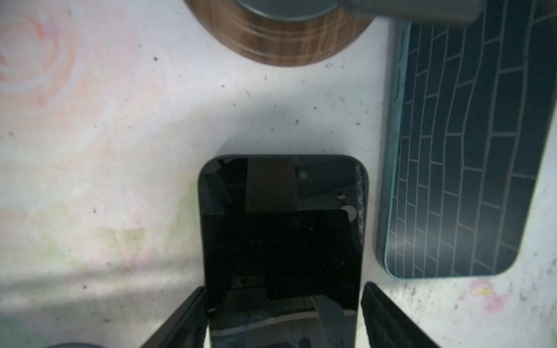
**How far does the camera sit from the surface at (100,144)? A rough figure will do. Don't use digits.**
eighty-three millimetres

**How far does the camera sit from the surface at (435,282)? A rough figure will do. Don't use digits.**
one hundred seven millimetres

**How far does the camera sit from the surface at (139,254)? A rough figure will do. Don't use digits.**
ninety-two millimetres

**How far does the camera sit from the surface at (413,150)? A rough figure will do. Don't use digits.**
eighty-six millimetres

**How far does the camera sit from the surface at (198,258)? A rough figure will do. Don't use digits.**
ninety-four millimetres

